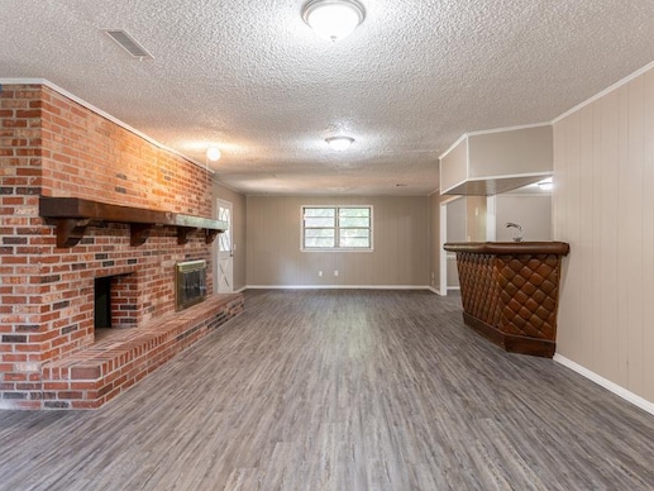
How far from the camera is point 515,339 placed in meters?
3.61

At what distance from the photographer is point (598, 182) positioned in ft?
9.49

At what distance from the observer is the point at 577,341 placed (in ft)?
10.4

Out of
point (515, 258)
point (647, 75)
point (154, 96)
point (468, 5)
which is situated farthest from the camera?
point (515, 258)

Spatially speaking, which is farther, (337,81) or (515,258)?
(515,258)

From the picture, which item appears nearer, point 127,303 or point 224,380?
point 224,380

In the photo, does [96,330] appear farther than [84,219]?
Yes

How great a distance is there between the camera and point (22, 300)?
256 cm

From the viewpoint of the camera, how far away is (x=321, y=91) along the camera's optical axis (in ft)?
9.27

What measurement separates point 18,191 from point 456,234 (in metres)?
7.96

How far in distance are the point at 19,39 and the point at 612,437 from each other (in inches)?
162

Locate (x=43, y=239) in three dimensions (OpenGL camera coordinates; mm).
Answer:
(-2002, 40, -2619)

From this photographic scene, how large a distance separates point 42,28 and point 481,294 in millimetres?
4336

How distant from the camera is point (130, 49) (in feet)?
7.27

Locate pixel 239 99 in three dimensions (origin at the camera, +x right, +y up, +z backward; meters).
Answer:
(-0.71, 1.19, -2.99)

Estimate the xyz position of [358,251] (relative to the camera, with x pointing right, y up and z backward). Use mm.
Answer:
(785, -140, -8919)

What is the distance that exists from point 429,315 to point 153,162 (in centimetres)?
437

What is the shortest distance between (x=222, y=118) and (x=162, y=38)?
1353mm

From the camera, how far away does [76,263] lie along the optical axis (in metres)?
2.90

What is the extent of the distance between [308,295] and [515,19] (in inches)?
257

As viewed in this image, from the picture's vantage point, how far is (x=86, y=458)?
6.45 feet

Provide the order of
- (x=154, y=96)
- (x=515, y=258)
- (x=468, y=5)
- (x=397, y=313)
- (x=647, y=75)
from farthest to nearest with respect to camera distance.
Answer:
1. (x=397, y=313)
2. (x=515, y=258)
3. (x=154, y=96)
4. (x=647, y=75)
5. (x=468, y=5)

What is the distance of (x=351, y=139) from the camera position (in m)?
4.07
